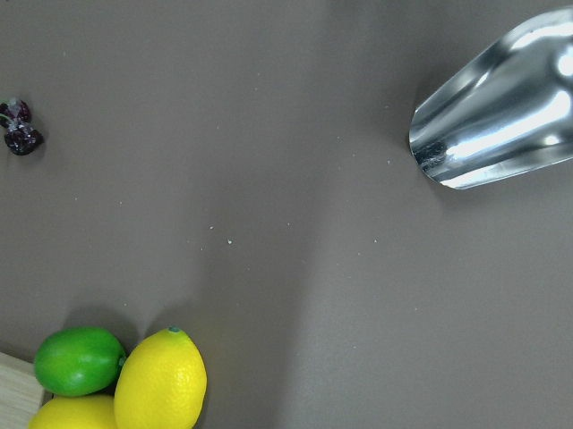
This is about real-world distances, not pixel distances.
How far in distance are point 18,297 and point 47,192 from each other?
100 millimetres

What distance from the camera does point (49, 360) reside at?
1.041ft

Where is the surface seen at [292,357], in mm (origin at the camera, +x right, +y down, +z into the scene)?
(4, 119, 341)

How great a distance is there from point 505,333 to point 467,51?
21.8 centimetres

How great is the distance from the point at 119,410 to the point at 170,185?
6.95 inches

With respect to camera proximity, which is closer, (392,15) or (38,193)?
(392,15)

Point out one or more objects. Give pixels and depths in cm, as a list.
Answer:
- metal scoop (500, 117): 29.8 cm

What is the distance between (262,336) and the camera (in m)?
0.343

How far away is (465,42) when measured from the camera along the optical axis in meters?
0.313

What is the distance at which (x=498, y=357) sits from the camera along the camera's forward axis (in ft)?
1.047

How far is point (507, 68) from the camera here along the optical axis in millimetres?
294

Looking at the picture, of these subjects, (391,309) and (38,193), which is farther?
(38,193)

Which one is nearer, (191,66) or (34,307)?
(191,66)

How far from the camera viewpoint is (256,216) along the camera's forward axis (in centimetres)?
34.0

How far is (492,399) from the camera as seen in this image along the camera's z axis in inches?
12.64

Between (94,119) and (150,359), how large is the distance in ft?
0.677

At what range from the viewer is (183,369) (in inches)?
12.07

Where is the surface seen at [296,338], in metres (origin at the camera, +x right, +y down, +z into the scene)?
(0.007, 0.103, 0.340)
